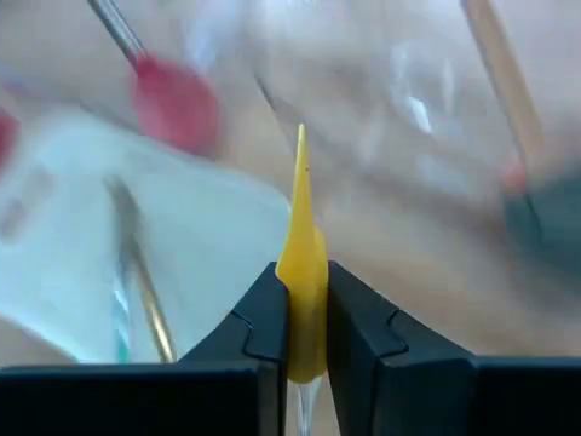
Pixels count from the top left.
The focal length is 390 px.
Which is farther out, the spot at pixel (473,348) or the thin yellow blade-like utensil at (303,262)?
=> The spot at pixel (473,348)
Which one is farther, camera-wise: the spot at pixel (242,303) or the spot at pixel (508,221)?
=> The spot at pixel (508,221)
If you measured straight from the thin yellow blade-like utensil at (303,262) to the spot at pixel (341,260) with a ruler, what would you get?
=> 20 cm
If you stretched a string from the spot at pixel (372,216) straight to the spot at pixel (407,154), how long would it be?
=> 6 cm
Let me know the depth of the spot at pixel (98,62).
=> 39 cm
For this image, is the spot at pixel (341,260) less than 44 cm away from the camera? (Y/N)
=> Y
